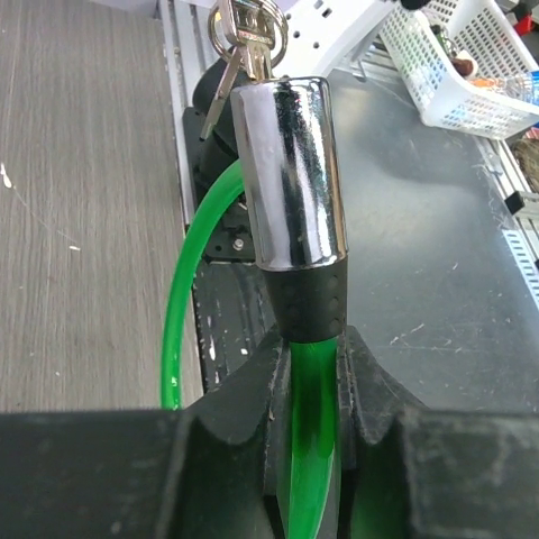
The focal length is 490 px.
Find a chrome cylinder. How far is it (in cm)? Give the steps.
Location: (281, 107)
Opposite edges: (278, 81), (300, 268)
Size in the image = √((300 − 278)² + (268 − 81)²) = 188 px
Actual size ≈ 3.8 cm
Depth = focal length × actual size / size in the image = 490 × 3.8 / 188 = 9.9 cm
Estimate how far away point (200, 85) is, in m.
0.41
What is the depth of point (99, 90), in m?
0.52
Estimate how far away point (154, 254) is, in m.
0.45
